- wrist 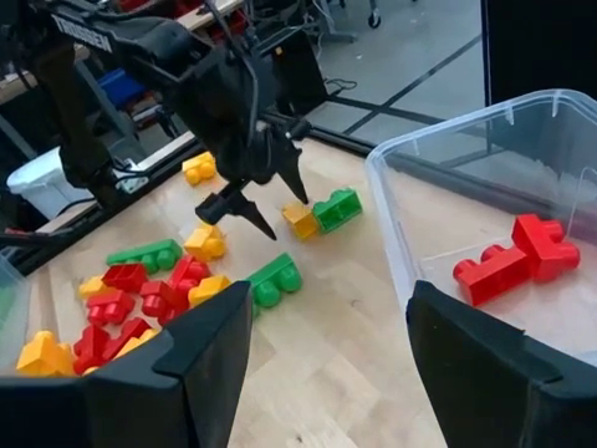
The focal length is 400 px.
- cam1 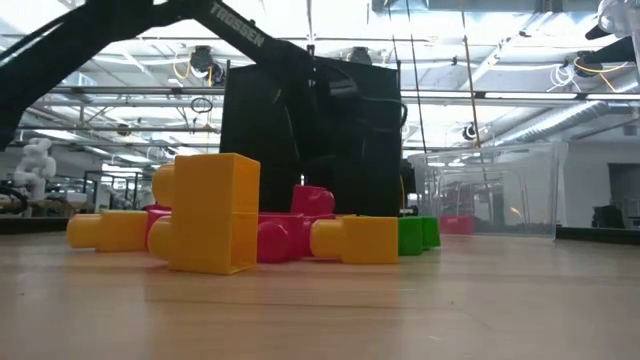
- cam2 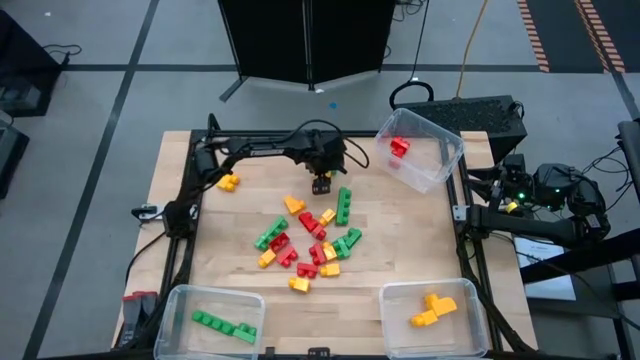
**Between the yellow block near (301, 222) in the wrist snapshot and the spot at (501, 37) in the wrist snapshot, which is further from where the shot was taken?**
the spot at (501, 37) in the wrist snapshot

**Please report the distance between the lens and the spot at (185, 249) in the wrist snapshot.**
609 mm

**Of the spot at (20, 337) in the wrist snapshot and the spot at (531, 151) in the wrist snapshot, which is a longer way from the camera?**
the spot at (20, 337) in the wrist snapshot

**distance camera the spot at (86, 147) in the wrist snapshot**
736 mm

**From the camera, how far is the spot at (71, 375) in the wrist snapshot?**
523 mm

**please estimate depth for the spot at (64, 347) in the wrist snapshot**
545 mm

